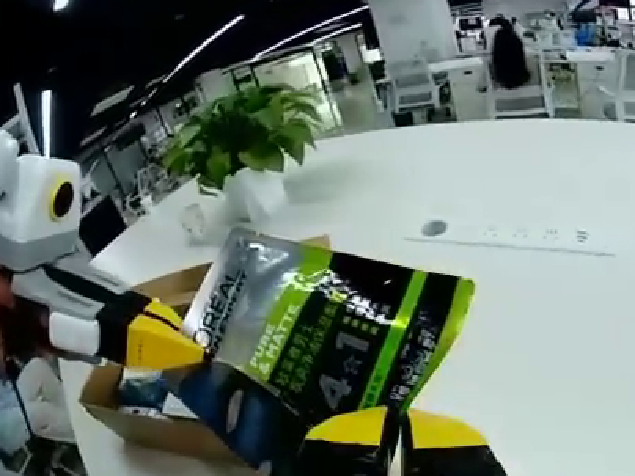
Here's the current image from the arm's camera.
Question: Which object lies further away from the lens, the spot at pixel (365, 292) or the spot at pixel (365, 233)? Answer in JSON.
Answer: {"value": "spot at pixel (365, 233)"}

Question: the spot at pixel (613, 181) vs the spot at pixel (274, 79), which is further away
Answer in JSON.
Answer: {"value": "spot at pixel (274, 79)"}

Question: Measure the straight-line distance from the spot at pixel (613, 181) to the spot at pixel (365, 292). Report lengths in mm. Answer in JSON.
Answer: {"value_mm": 521}

